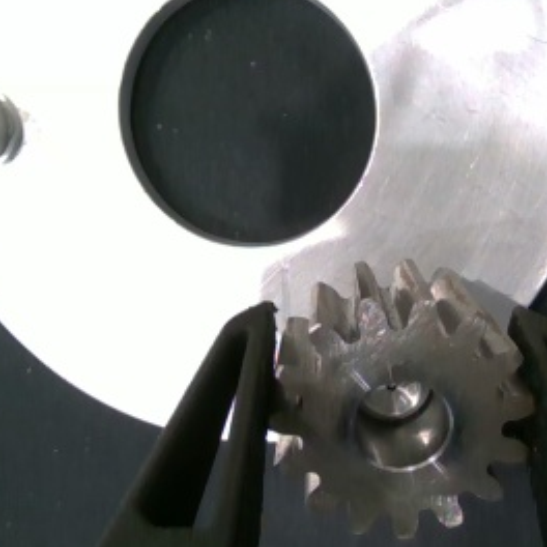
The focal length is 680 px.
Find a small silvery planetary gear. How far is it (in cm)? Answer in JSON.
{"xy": [400, 400], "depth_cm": 11.9}
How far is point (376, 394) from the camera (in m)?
0.120
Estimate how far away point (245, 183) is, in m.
0.138
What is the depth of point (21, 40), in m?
0.127
